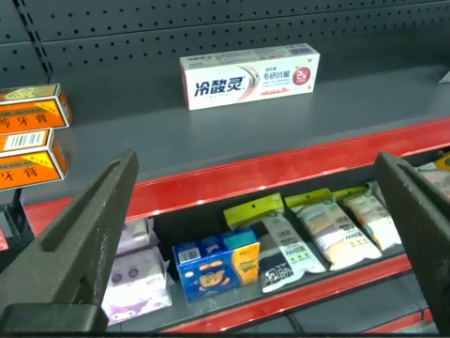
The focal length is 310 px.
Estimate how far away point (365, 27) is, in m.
0.630
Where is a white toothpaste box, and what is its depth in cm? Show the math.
Pixel: (249, 77)
Edges: (184, 84), (318, 64)
Size in the image = √((318 - 184)² + (84 - 64)²) = 135 px
Physical size ≈ 19.3 cm
Distance from the camera = focal length · physical size / size in the image = 310 · 19.3 / 135 = 44.3 cm
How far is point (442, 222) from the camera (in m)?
0.091
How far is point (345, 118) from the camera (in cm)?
40.4
